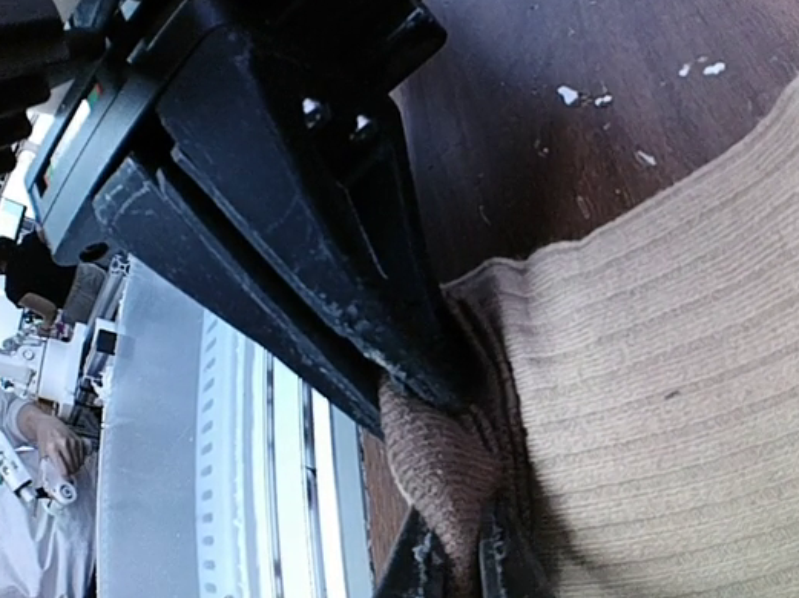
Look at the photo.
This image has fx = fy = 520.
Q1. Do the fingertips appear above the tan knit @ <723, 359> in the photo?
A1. No.

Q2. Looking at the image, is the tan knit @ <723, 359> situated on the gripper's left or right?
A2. Right, that's it.

